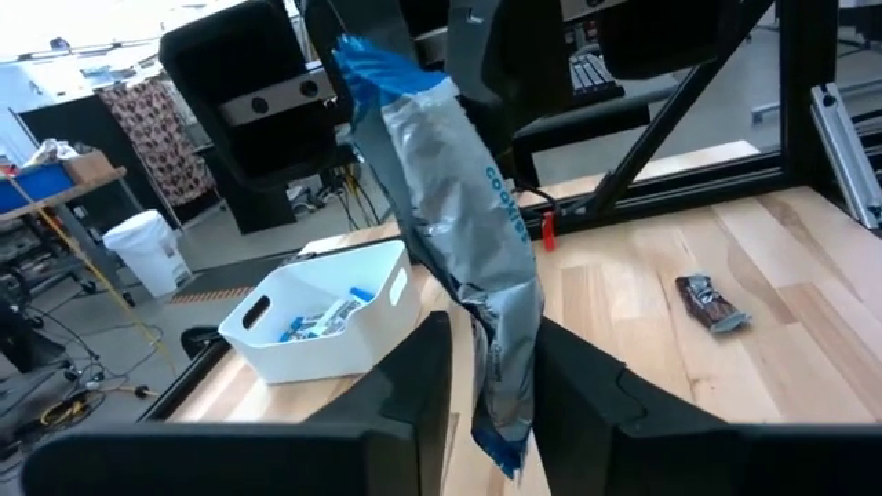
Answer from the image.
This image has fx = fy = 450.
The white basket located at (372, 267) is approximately 0.205 metres in width.
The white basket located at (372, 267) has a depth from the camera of 0.542 metres.
